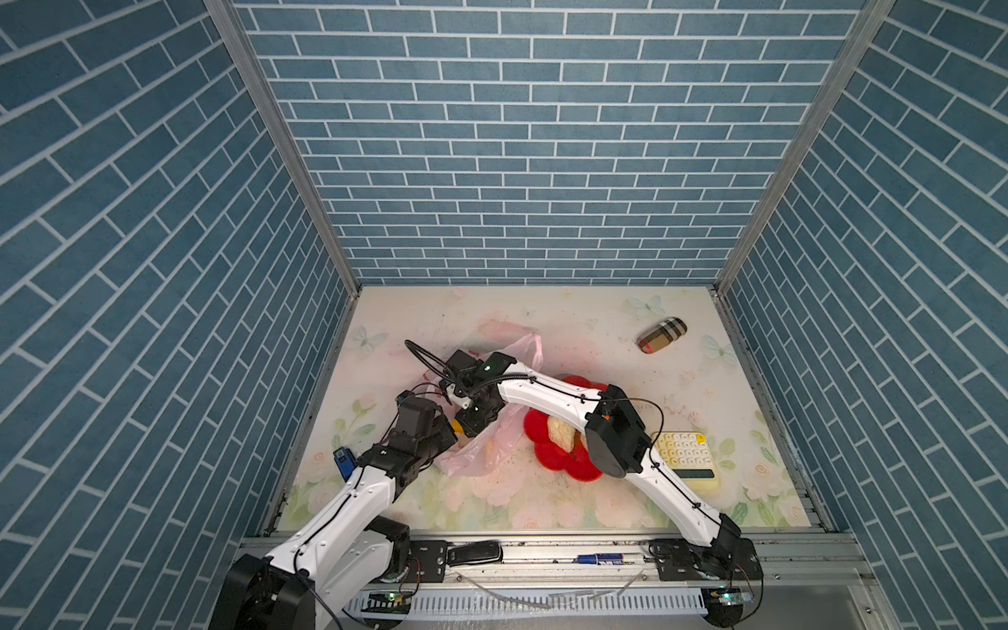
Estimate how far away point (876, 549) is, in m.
0.735
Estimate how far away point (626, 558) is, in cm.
74.8
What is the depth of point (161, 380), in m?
0.598
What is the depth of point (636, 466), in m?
0.620
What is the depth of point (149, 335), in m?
0.583
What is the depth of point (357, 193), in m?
1.015
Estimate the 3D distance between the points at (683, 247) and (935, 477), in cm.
74.0
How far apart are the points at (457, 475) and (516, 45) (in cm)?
88.4
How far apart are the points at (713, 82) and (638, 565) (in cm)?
99.5
